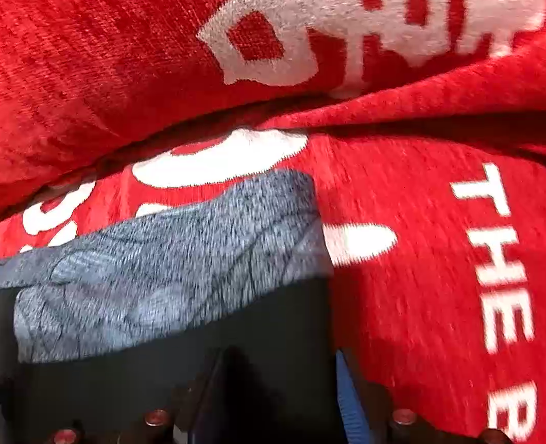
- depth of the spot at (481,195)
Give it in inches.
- About 5.9 in
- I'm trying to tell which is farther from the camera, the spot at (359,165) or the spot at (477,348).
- The spot at (359,165)
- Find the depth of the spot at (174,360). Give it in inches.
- About 4.8 in
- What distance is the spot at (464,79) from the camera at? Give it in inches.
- About 4.6 in
